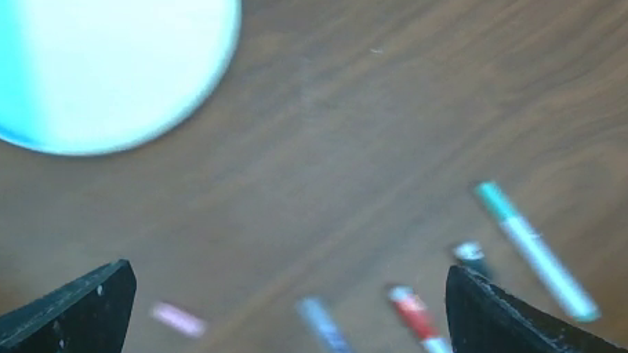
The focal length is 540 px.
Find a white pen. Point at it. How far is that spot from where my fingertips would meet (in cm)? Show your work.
Where the fingertips would meet: at (286, 276), depth ~ 14.8 cm
White pen: at (576, 301), depth ~ 37.9 cm
Forward = object depth - fingertip depth = 37.9 - 14.8 = 23.1 cm
Right of the fingertips ~ 19.2 cm
Down from the fingertips ~ 5.6 cm
Distance = sqrt(forward**2 + right**2 + down**2) = sqrt(23.1**2 + 19.2**2 + 5.6**2) = 30.6 cm
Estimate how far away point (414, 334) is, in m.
0.37
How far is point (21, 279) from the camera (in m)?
0.34
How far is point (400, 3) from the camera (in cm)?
39.4
